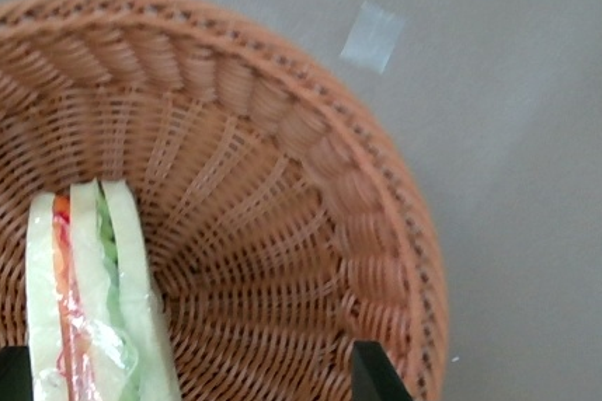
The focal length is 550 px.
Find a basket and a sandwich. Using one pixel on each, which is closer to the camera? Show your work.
Basket: at (291, 241), depth ≈ 27.4 cm
Sandwich: at (107, 396), depth ≈ 19.6 cm
Depths: 19.6 < 27.4
Answer: sandwich
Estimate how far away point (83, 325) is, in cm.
21.1
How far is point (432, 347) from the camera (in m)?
0.23
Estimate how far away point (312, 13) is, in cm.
28.3
